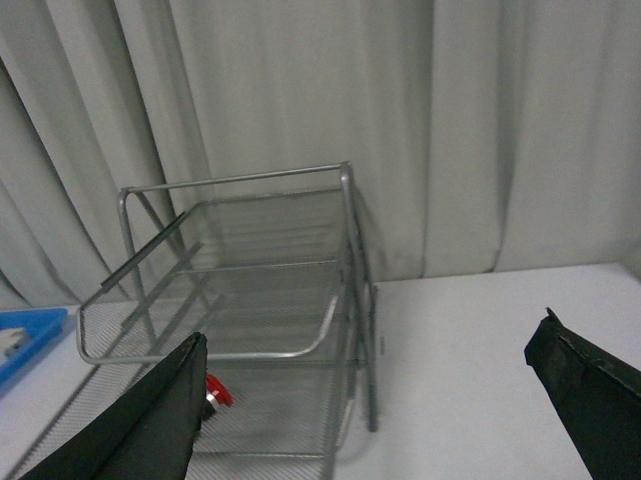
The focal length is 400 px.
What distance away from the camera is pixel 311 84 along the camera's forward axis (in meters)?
0.525

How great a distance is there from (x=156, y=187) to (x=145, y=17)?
21.3 centimetres

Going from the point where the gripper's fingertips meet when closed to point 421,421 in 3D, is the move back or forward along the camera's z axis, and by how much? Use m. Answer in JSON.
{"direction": "forward", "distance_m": 0.333}

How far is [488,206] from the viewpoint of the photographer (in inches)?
22.95

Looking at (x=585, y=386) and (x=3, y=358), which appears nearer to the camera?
(x=585, y=386)

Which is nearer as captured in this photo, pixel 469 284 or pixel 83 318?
pixel 83 318

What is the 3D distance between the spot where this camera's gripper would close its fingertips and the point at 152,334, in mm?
395

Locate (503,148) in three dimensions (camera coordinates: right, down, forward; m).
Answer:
(0.249, -0.132, 0.542)

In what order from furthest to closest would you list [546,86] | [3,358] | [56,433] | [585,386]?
[3,358]
[546,86]
[56,433]
[585,386]

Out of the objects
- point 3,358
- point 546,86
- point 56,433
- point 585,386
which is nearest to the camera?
point 585,386

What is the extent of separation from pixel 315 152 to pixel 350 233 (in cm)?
17.9

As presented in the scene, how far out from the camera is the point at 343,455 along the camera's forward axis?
1.351ft

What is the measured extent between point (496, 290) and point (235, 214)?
42.0 cm

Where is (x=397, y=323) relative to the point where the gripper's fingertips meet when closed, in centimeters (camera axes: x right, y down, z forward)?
(10.2, 9.1, 47.5)

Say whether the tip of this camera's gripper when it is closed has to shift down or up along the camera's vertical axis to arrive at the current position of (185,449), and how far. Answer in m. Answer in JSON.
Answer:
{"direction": "down", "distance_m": 0.023}

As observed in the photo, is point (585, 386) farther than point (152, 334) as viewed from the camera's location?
No

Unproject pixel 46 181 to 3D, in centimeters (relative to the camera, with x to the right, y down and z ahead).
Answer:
(-44.2, -10.3, 63.7)

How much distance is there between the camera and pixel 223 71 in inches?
20.86

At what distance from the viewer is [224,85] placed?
0.538 meters

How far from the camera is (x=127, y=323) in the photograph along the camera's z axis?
429 mm

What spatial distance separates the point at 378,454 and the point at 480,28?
0.495 m

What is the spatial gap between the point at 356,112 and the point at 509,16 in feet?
0.685

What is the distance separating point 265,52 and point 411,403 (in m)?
0.468

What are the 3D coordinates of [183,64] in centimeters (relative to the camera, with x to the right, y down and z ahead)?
(-18.6, -24.6, 53.8)

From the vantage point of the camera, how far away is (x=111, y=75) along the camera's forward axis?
531 millimetres

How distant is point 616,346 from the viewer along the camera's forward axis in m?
0.482

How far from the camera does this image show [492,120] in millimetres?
520
